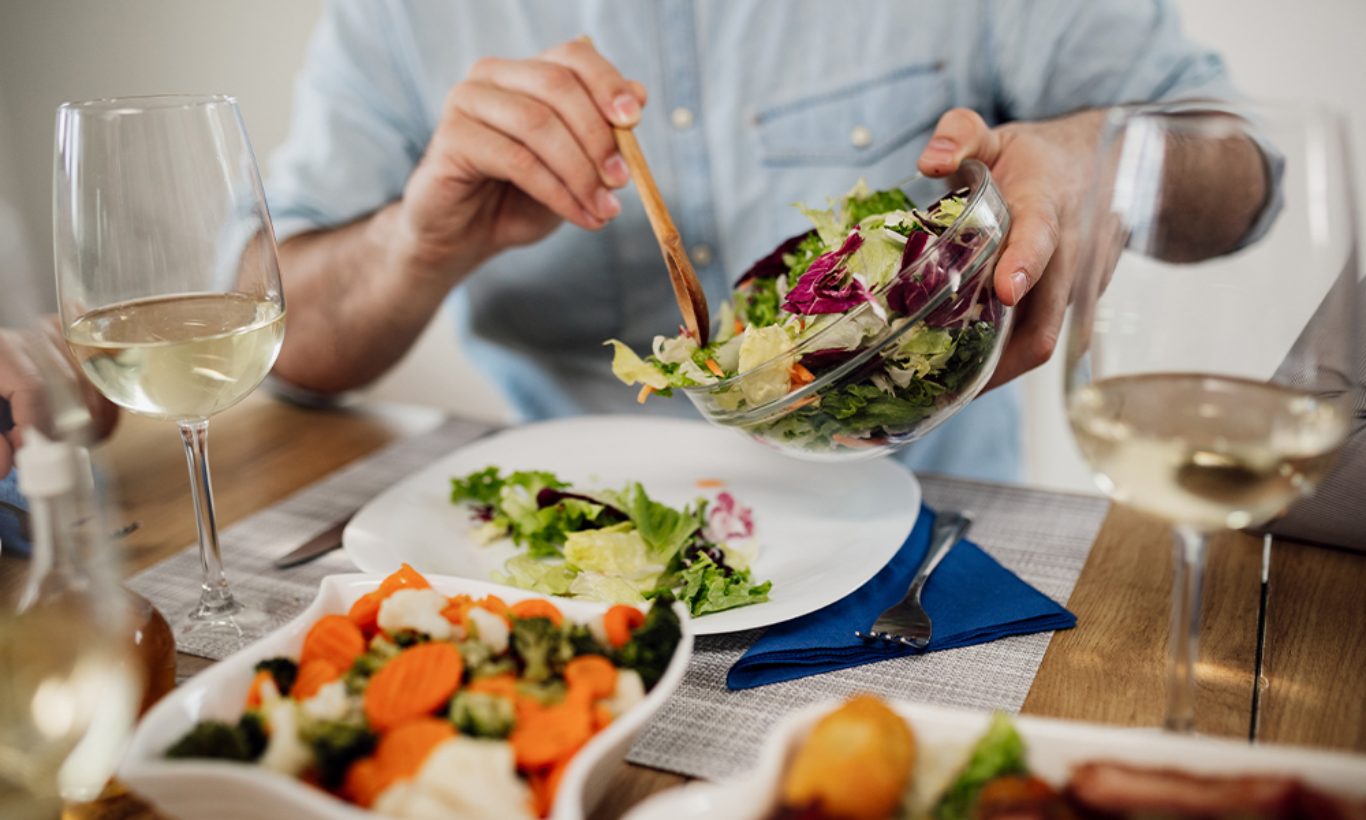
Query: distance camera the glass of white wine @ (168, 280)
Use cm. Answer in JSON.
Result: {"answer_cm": 50.1}
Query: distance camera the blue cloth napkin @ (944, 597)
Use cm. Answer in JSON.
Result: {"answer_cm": 55.8}
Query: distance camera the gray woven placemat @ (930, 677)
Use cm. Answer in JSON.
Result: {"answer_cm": 50.2}
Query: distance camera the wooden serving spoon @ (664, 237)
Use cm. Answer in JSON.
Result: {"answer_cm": 63.7}
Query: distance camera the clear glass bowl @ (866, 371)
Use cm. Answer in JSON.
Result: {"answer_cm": 52.3}
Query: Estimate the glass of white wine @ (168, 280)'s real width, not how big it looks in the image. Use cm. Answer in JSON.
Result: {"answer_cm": 9.0}
